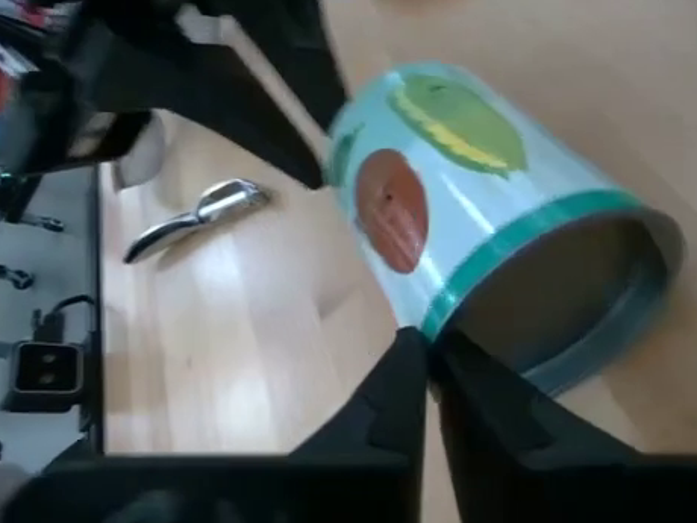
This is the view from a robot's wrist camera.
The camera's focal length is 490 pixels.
<question>For the log: distance between pixel (497, 511) and pixel (353, 59)? Report lengths in mm.</question>
<answer>Approximately 238 millimetres.</answer>
<question>How much is the distance from pixel (0, 234) to pixel (49, 241)? Report lengths in mm.</question>
<answer>Approximately 284 millimetres.</answer>
<question>What's the z-distance of pixel (353, 59) from the camera? Report lengths in mm.</question>
<answer>Approximately 257 millimetres.</answer>
<question>How far away from the viewer does pixel (300, 382) sit? Report lengths in mm.</question>
<answer>Approximately 227 millimetres.</answer>
